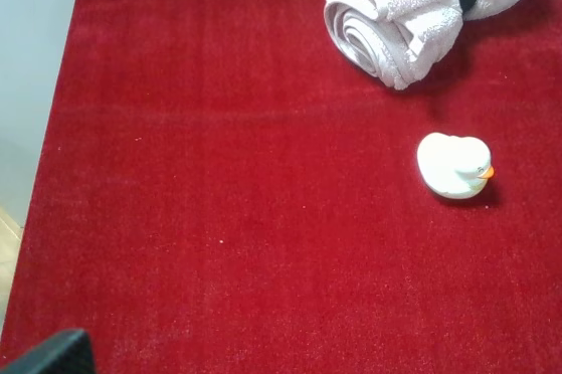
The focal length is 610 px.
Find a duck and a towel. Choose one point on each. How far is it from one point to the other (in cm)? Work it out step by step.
Duck: at (454, 163), depth ≈ 39.9 cm
Towel: at (394, 23), depth ≈ 42.6 cm
Offset across the image ≈ 10.5 cm
Depth offset = 42.6 − 39.9 = 2.7 cm
Straight-line distance = √(offset across the image² + depth offset²) = √(10.5² + 2.7²) = 10.8 cm
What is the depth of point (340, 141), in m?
0.449
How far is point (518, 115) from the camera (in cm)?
45.9
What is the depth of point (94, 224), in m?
0.415
